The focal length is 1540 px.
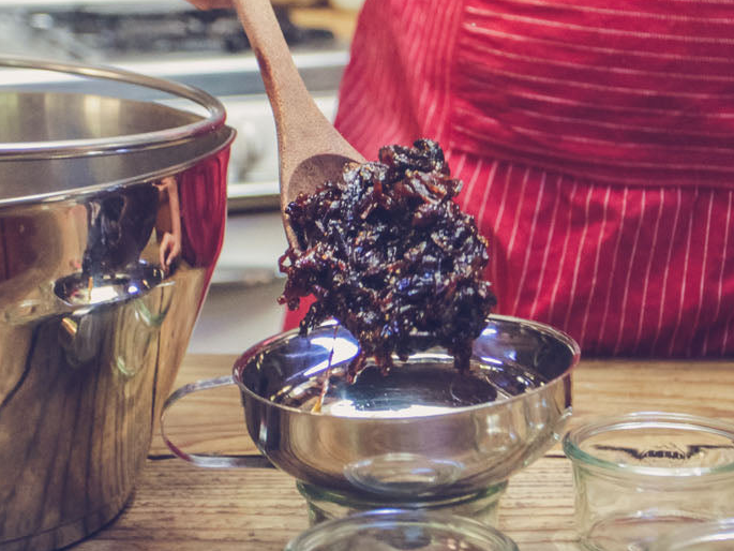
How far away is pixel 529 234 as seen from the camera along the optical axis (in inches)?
35.3

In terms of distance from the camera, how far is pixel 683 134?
864 millimetres

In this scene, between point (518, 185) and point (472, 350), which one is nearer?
point (472, 350)

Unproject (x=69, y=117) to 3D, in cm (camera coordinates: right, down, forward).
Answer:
(-14, -7, 72)

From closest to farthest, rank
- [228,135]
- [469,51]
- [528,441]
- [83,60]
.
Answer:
[528,441]
[228,135]
[469,51]
[83,60]

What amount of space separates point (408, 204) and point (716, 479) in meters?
0.16

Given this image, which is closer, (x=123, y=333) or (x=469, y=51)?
(x=123, y=333)

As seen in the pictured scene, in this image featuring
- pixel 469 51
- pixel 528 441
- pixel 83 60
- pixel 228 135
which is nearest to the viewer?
pixel 528 441

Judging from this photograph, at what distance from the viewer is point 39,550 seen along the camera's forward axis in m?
0.60

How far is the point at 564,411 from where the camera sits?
571 millimetres

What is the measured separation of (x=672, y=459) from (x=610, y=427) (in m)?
0.03

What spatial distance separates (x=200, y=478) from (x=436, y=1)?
1.24 ft

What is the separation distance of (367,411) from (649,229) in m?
0.34

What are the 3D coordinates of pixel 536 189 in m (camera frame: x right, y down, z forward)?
(0.10, -0.05, 0.89)

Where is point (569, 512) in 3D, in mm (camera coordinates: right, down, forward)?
(82, 96, 632)

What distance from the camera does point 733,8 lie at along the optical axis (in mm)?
842

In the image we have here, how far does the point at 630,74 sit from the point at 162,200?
0.36 m

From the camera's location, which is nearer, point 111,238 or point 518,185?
point 111,238

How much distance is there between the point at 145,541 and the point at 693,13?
433 millimetres

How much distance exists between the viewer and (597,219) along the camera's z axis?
2.89 ft

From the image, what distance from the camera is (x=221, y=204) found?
64 centimetres

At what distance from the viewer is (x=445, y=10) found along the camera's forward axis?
3.02ft

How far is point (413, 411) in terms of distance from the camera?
59 cm
